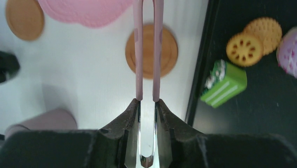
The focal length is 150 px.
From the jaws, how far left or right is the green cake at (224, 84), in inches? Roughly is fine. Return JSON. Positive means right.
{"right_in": 4}
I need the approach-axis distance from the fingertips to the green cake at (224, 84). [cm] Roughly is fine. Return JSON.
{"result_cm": 5}
